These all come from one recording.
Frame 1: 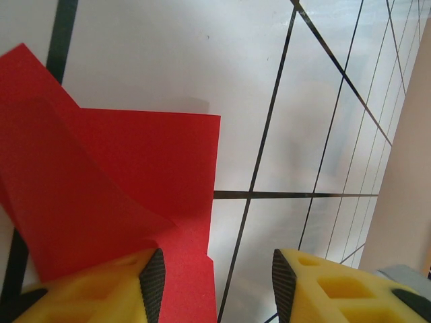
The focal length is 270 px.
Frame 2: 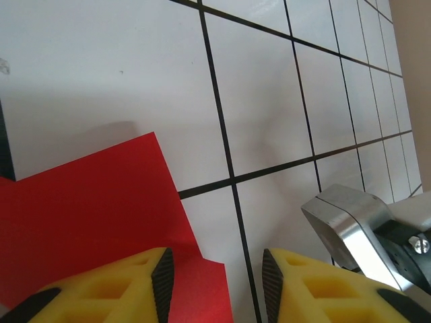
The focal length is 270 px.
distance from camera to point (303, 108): 0.217 m
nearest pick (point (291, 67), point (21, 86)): Point (21, 86)
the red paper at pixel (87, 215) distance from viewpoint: 0.091 m
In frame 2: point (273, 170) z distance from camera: 0.179 m
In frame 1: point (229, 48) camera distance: 0.103 m
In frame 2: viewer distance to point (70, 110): 0.097 m
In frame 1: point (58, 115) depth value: 0.062 m
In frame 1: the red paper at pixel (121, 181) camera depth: 0.079 m
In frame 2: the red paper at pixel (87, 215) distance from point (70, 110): 0.039 m
